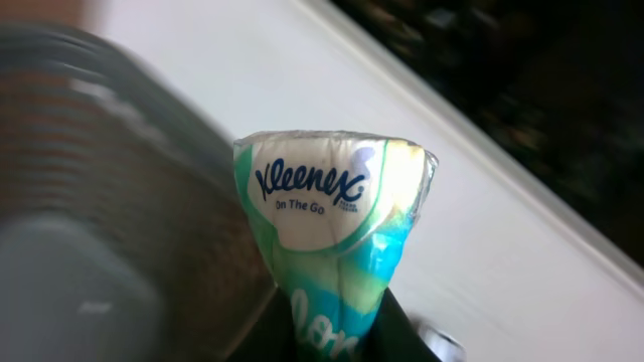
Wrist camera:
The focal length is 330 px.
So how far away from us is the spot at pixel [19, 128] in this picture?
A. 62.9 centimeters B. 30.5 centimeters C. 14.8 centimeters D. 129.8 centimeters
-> B.
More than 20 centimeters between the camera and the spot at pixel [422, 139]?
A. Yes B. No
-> A.
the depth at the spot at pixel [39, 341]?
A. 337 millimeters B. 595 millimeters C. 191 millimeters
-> A.
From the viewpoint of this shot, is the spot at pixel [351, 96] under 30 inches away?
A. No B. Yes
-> B.
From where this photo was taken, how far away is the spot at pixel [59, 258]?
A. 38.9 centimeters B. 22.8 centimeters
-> A.
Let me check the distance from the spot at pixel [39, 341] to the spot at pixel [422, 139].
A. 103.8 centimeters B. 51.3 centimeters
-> B.
